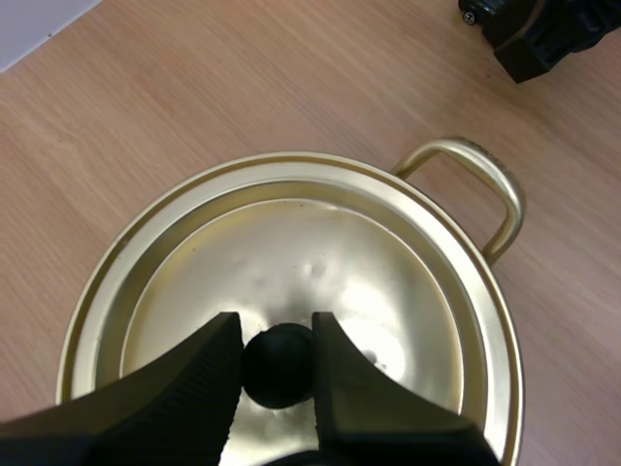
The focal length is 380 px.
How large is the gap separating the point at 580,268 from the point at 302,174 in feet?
0.578

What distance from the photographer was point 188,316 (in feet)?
0.507

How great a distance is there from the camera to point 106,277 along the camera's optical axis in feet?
0.480

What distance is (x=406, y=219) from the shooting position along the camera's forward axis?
0.150 m

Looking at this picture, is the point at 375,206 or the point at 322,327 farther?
the point at 375,206

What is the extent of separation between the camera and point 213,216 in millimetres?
158

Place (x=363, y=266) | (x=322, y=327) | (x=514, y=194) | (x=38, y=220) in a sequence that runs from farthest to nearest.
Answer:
(x=38, y=220), (x=363, y=266), (x=514, y=194), (x=322, y=327)

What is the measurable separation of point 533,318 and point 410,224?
0.116m

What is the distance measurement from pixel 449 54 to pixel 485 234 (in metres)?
0.128

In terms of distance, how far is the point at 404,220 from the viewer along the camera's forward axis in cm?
15.1

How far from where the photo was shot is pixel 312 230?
157 millimetres

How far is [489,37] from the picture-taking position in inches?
9.76

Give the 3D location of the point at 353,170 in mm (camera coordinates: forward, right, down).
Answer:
(157, 15, -26)

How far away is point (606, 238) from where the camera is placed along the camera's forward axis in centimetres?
22.1

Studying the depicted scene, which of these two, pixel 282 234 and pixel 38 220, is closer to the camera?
pixel 282 234

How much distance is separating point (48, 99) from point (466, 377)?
0.306 m

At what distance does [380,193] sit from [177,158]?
151 mm

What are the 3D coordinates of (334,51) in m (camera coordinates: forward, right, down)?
(0.261, 0.012, -0.125)

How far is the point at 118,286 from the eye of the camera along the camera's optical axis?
146mm

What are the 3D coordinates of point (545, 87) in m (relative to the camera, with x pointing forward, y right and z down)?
(0.248, 0.152, -0.096)

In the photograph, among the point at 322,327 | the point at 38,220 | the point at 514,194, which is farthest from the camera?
the point at 38,220

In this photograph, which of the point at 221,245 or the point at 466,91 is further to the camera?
the point at 466,91

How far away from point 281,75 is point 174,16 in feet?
0.315
